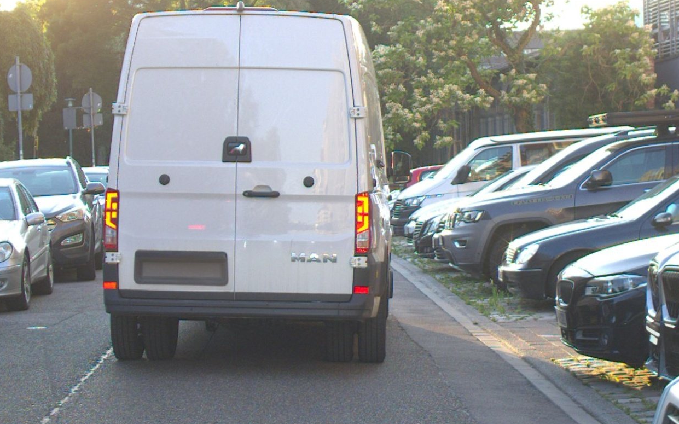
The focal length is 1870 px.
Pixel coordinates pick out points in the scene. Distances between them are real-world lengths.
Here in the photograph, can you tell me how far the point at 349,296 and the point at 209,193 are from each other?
1.20m

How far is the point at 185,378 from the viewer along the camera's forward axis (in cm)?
1316

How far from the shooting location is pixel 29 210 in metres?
20.8

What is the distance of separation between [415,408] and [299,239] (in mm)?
1756

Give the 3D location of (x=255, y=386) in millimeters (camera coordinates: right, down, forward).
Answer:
(-568, 1173, 12707)

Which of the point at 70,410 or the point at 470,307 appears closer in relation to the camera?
the point at 70,410

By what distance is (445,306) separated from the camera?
20.7m

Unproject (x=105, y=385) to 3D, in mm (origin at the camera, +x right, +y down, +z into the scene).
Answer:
(-1586, 1169, 12698)

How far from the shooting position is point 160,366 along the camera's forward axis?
13.9 metres

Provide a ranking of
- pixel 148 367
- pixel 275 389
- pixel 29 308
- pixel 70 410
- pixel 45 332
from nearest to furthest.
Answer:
pixel 70 410 < pixel 275 389 < pixel 148 367 < pixel 45 332 < pixel 29 308

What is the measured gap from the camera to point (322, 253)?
13.0 metres

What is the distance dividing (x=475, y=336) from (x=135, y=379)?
4.78m

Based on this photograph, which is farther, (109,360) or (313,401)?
(109,360)

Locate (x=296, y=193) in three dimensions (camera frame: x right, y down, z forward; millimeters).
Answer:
(-296, -124, 12936)

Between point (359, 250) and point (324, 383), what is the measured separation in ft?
3.07

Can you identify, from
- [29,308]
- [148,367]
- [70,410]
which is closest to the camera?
[70,410]

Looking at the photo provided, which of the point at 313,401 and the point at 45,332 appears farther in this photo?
the point at 45,332

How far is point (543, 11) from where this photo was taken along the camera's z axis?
2516 inches

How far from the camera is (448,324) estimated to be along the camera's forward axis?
720 inches

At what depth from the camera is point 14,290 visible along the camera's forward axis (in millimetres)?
19476

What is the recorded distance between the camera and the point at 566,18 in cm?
7046

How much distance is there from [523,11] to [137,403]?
54419 millimetres

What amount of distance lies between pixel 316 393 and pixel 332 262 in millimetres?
998
